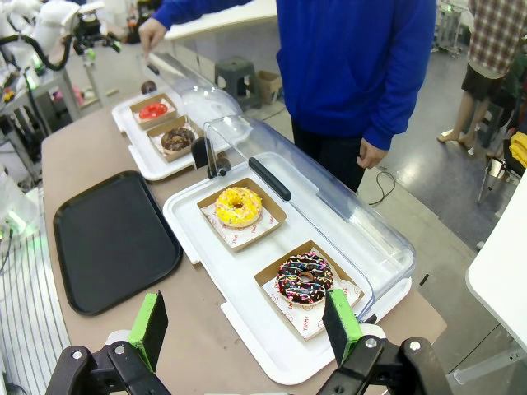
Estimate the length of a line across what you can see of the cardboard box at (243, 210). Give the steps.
Real size ≈ 13.3 cm
Edge pixels: (213, 231), (267, 195)
Apparent size = √((267 − 213)² + (231 − 195)²) = 65 px
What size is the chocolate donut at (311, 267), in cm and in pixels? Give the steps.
Real size ≈ 9.1 cm
Edge pixels: (279, 284), (332, 273)
Apparent size = √((332 − 279)² + (284 − 273)²) = 54 px
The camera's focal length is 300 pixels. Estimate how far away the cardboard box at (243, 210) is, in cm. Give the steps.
Depth = focal length × real size / apparent size = 300 × 13.3 / 65 = 61.4 cm
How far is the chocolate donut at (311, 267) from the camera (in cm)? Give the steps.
Depth = focal length × real size / apparent size = 300 × 9.1 / 54 = 50.6 cm
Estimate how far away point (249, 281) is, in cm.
51.3
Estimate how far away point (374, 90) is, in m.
0.617
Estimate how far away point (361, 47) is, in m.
0.529
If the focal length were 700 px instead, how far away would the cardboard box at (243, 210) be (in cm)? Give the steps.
Depth = focal length × real size / apparent size = 700 × 13.3 / 65 = 143.2 cm
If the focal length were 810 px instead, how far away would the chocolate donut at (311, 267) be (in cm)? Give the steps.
Depth = focal length × real size / apparent size = 810 × 9.1 / 54 = 136.5 cm
